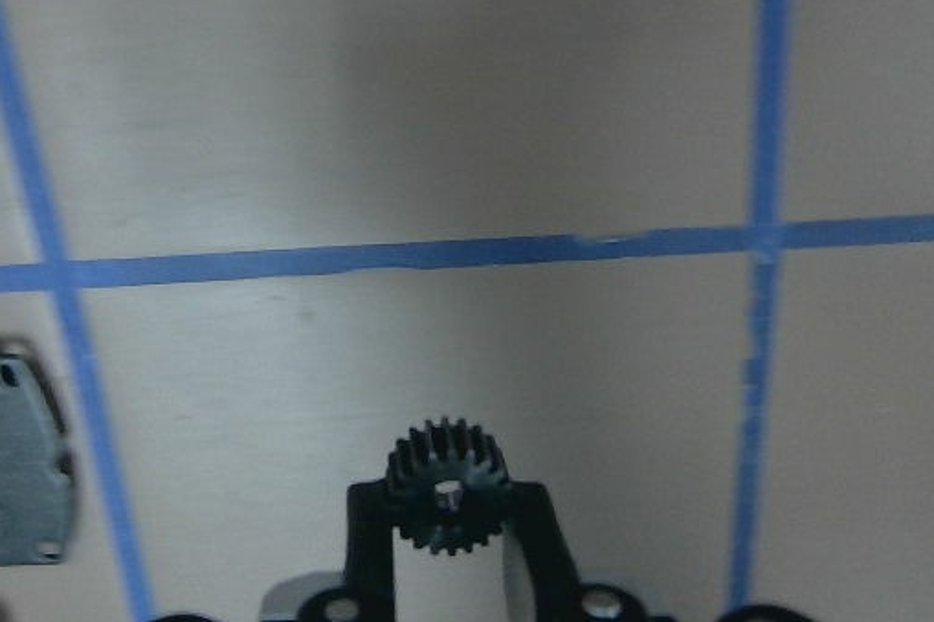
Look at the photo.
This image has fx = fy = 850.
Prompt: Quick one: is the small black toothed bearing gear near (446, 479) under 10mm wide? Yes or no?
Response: no

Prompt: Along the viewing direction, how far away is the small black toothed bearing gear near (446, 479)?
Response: 151mm

